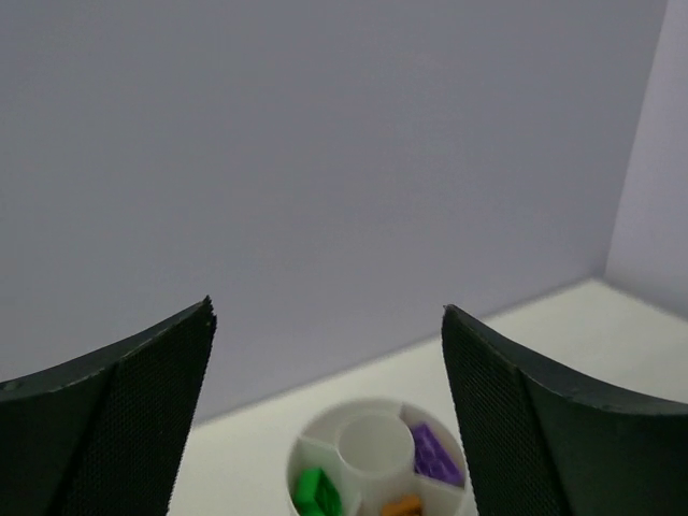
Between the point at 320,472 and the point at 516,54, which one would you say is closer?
the point at 320,472

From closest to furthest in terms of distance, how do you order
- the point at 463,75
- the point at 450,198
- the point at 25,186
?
the point at 25,186, the point at 463,75, the point at 450,198

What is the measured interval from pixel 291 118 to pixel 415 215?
0.682 feet

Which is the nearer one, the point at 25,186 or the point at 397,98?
the point at 25,186

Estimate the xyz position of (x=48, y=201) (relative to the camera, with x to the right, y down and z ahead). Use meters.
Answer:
(-0.258, -0.052, 0.366)

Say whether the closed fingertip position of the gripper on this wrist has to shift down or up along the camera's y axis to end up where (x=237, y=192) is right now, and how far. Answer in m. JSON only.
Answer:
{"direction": "up", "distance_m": 0.088}

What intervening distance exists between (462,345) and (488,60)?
496mm

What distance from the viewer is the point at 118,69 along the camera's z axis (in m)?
0.353

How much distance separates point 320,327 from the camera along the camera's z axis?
1.802 feet

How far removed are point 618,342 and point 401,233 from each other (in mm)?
372

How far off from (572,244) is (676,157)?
7.69 inches

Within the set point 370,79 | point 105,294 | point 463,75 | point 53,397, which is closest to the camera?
point 53,397

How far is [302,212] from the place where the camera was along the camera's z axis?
0.478m

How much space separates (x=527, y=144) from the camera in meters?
0.593

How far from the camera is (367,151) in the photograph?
1.592 feet

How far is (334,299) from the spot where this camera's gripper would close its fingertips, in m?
0.395

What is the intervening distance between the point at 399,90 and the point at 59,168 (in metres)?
0.348

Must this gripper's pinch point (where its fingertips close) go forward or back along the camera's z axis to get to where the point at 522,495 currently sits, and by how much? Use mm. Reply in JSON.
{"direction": "back", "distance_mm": 68}

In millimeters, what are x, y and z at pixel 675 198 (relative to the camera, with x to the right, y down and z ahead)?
(529, -99, 661)

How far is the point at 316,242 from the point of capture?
19.72 inches

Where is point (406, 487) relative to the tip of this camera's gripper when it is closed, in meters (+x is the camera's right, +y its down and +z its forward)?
(0.056, 0.160, 0.177)

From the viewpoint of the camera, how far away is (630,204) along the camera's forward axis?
72.7 cm

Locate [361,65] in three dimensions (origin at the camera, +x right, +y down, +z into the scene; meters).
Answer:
(0.020, -0.208, 0.444)

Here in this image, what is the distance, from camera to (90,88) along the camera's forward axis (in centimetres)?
34.9

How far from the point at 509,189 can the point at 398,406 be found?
1.212 feet

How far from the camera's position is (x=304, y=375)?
1.857ft

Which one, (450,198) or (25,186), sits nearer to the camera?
(25,186)
